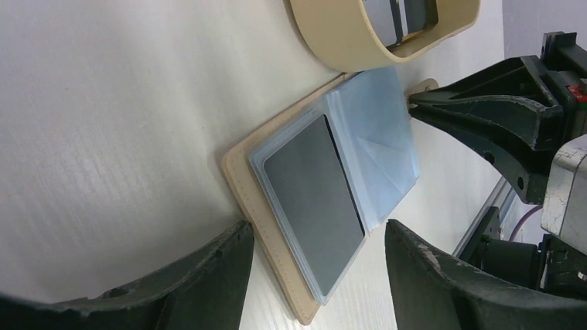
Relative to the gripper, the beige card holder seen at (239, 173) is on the left.
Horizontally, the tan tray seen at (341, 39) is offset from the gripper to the right.
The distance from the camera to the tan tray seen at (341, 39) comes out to 15.7cm.
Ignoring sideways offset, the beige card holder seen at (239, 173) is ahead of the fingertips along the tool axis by 1.8cm.
